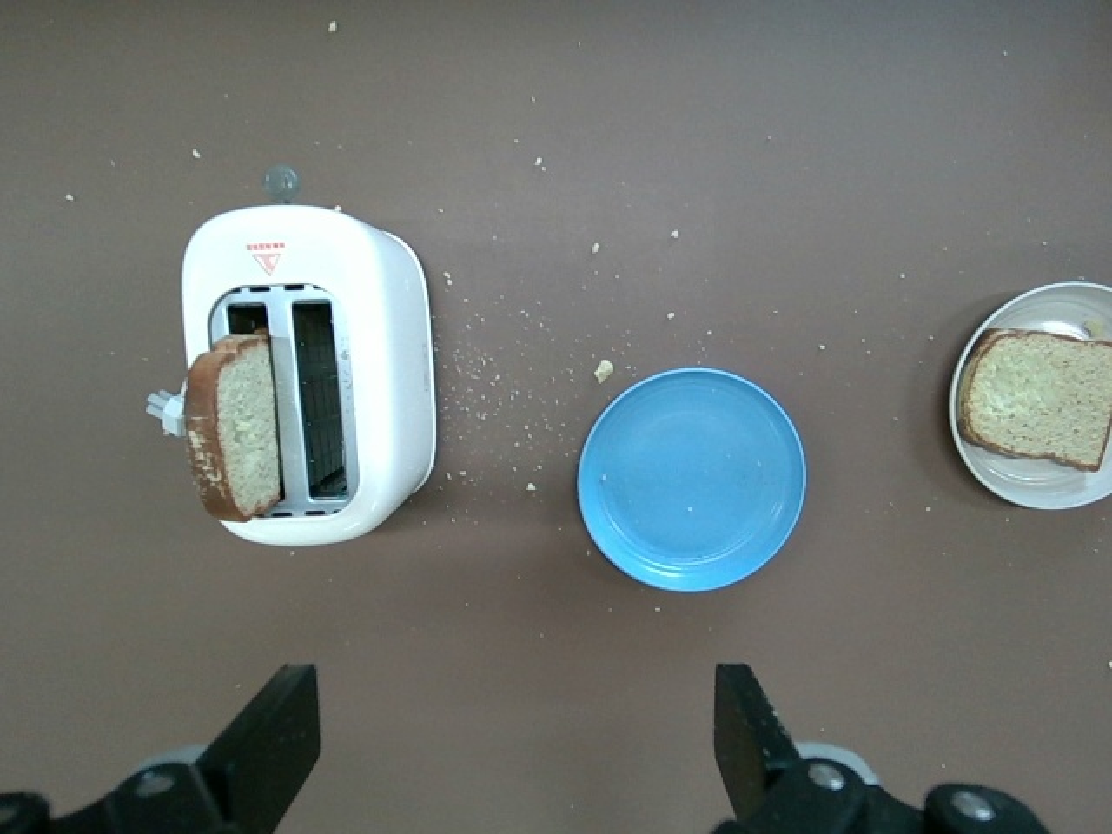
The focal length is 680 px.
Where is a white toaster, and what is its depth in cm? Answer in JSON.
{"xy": [330, 282], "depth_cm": 41.9}
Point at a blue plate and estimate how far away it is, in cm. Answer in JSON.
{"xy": [692, 469], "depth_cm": 59.9}
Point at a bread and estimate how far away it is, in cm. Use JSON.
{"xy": [1032, 390], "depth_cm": 57.6}
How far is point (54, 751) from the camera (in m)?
0.634
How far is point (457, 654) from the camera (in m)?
0.627
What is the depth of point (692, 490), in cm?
60.2
